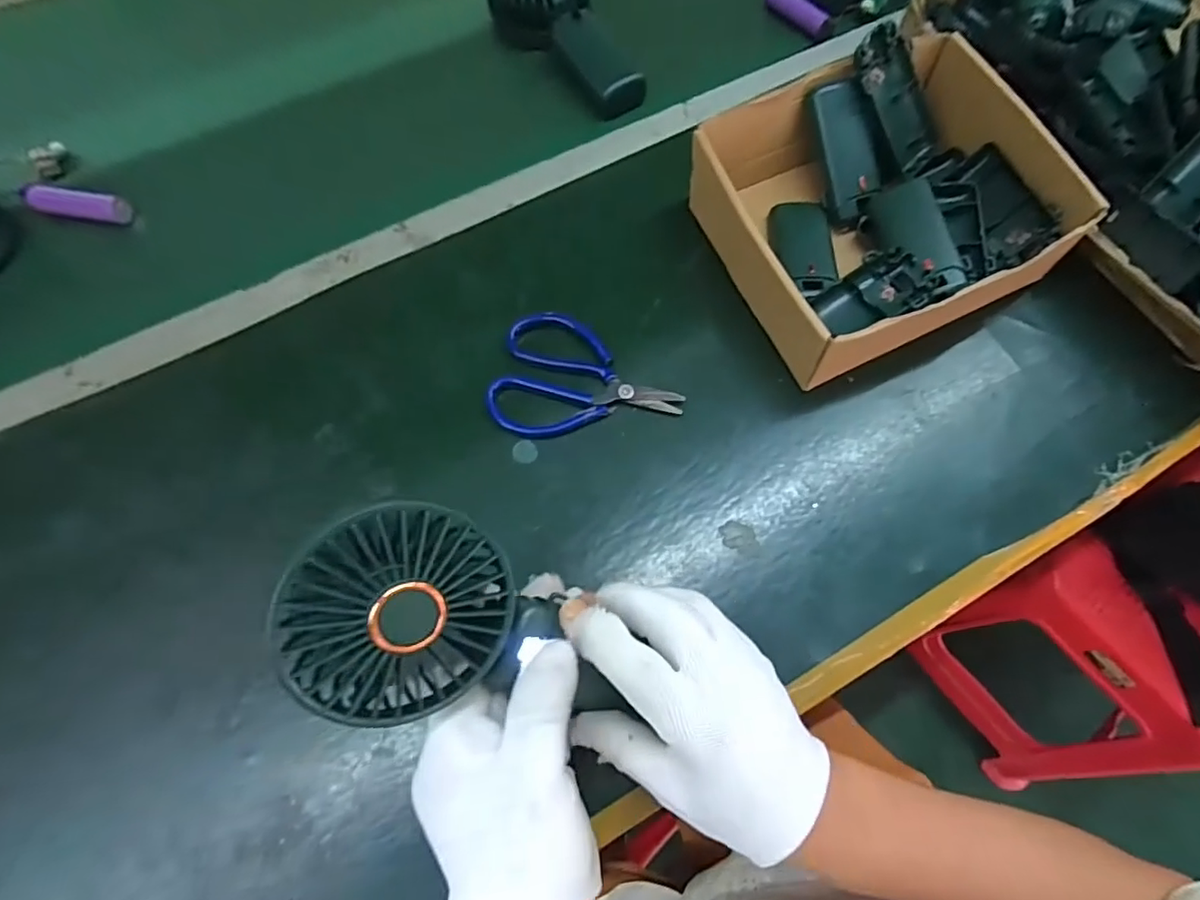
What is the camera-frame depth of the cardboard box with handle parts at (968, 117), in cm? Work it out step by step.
Edge pixels: (734, 286), (1050, 133)
Actual size parallel to the image plane ≈ 24.5 cm
Apparent size = √((1050 - 734)² + (286 - 133)²) = 351 px
Focal length ≈ 590 px
Distance from the camera = focal length × actual size / apparent size = 590 × 24.5 / 351 = 41.2 cm
